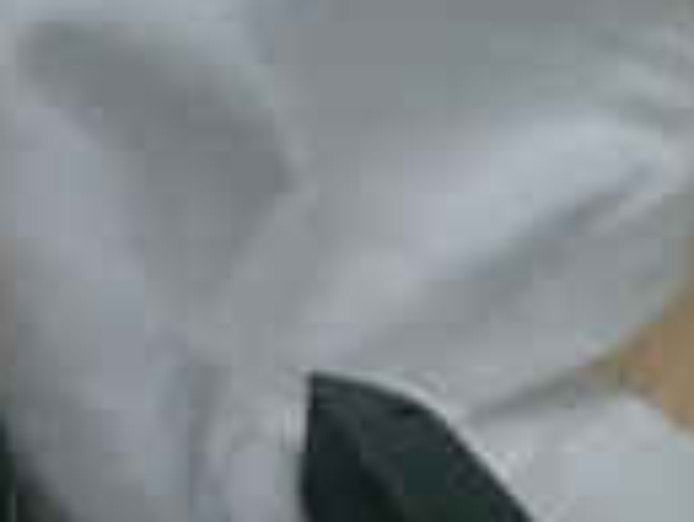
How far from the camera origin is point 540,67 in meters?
0.12

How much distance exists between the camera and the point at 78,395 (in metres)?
0.08

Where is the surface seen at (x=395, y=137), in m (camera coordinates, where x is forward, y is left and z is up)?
(0.116, -0.004, 0.011)

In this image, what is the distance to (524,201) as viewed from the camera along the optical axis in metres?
0.12

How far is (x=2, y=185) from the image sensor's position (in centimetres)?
8.5

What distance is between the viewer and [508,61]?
0.12 m

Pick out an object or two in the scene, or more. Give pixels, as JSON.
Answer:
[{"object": "white cloth", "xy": [244, 110]}]

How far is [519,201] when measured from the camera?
0.12m

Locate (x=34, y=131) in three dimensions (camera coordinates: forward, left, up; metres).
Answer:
(0.086, 0.023, 0.010)

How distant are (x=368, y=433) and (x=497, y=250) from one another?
33 mm

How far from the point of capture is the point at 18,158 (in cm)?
8.5

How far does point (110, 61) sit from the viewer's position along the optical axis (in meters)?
0.09

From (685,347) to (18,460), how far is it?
0.12 m

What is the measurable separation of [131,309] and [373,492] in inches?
0.85
